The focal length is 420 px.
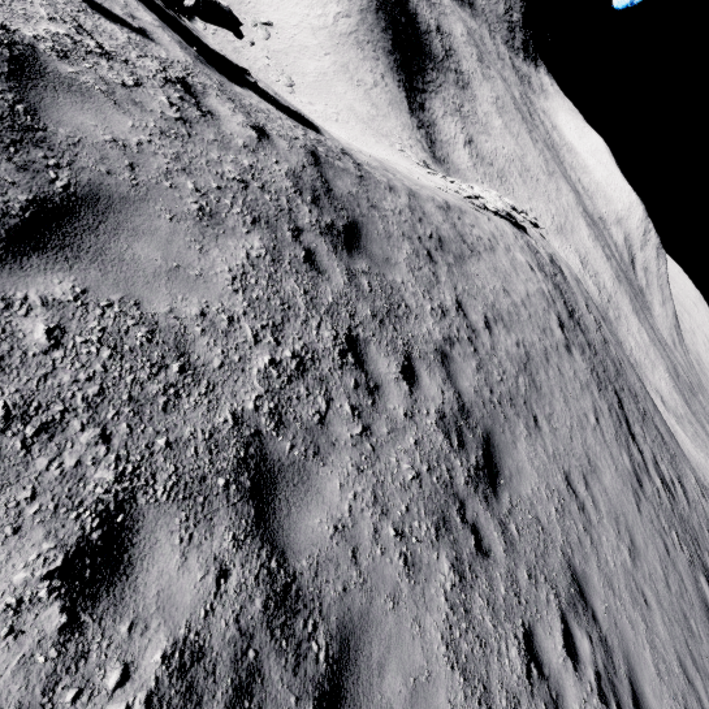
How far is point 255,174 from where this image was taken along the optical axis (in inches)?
216

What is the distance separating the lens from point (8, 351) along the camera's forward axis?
2.64 meters

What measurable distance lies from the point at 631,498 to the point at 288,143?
38.7ft

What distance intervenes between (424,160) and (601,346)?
39.4 meters

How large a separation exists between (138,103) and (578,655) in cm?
852

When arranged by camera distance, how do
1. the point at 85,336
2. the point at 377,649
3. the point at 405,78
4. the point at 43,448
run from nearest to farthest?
1. the point at 43,448
2. the point at 85,336
3. the point at 377,649
4. the point at 405,78

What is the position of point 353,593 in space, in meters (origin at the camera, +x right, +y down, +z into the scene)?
(0.00, 1.99, 3.45)

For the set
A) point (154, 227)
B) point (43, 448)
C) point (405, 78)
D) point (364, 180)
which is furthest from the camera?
point (405, 78)

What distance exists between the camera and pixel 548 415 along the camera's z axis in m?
9.11

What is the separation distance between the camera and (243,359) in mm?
3856

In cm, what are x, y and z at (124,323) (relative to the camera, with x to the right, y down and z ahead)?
(-172, -23, 324)

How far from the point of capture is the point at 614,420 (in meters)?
13.8

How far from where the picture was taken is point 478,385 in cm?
719

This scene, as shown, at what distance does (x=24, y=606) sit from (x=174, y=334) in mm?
1951

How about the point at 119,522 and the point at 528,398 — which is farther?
the point at 528,398

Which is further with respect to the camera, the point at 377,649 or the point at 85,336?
the point at 377,649

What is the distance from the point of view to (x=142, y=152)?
4247mm

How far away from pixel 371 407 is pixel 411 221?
569cm

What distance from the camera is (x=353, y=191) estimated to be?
7601 millimetres

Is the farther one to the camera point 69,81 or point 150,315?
point 69,81

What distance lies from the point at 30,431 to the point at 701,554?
62.1 ft

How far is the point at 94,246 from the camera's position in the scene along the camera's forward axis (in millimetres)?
3383

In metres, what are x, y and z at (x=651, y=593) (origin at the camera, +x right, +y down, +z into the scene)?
(6.26, 5.04, 8.36)
